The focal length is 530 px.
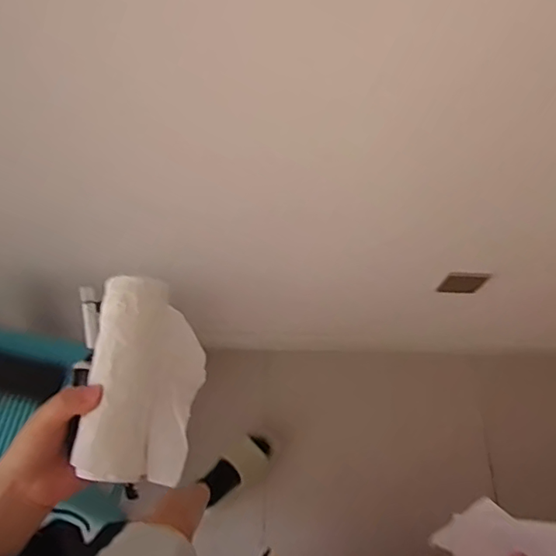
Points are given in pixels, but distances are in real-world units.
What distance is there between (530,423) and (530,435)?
0.114 feet

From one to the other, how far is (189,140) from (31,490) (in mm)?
1194

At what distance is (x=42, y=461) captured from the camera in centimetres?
37.2

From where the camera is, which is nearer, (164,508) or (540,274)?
(164,508)

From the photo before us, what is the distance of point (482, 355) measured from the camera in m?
1.67

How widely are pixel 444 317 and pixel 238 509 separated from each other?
2.796ft

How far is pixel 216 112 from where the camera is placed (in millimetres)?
1450

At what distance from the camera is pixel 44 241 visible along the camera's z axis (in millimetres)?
1434

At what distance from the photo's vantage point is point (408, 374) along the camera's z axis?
170.1 centimetres

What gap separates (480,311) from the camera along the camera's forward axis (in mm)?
1651

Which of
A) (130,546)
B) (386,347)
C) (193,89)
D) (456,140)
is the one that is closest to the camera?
(130,546)

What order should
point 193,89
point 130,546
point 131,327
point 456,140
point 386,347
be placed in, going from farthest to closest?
point 386,347 → point 456,140 → point 193,89 → point 130,546 → point 131,327

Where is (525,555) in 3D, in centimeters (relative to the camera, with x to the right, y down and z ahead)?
(19.0, 21.3, 40.9)

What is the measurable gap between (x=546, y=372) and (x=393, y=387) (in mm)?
458

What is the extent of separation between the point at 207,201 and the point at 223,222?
80mm

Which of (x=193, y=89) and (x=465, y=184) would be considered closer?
(x=193, y=89)

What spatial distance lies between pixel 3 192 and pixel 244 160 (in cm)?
62.4

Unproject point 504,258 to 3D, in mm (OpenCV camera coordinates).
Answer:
(692, -61, 1627)

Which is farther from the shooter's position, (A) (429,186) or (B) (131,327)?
(A) (429,186)

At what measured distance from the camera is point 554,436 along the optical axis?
1573mm

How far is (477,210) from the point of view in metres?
1.60

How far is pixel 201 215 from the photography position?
4.954 feet

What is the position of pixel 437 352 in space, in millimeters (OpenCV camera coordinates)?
(508, 236, 1694)
